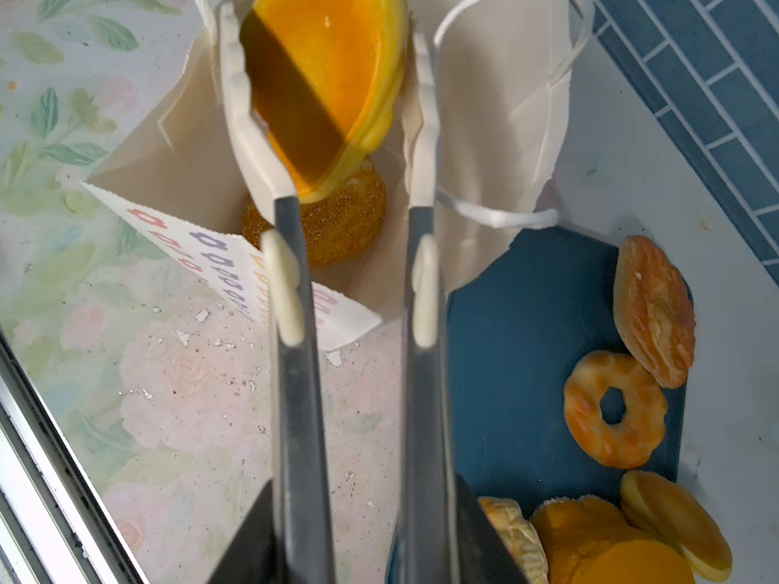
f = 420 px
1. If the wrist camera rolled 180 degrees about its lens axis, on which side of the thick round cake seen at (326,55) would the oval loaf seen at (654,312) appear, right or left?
left
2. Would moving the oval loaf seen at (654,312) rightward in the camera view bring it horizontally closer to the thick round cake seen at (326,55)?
no
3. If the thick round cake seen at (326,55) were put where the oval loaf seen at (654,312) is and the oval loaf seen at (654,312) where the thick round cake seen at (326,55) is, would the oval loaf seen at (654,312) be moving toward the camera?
yes
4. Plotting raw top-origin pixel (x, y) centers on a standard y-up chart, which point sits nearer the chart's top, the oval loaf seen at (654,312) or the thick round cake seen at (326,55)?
the oval loaf
